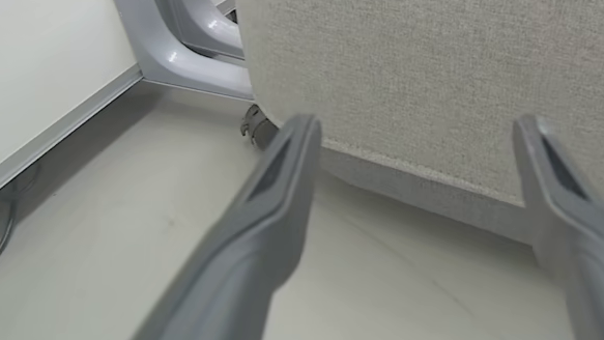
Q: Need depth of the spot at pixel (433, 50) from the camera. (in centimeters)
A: 29.0 cm.
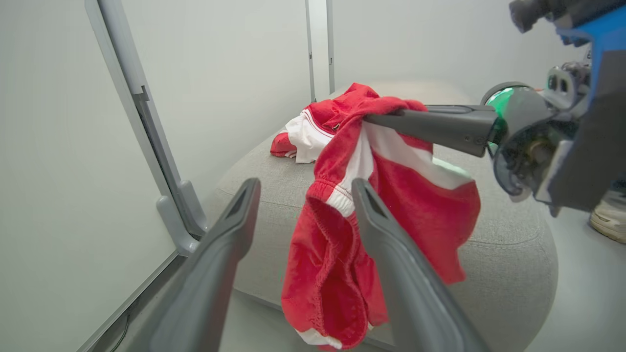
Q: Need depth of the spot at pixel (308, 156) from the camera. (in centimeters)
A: 41.3 cm.
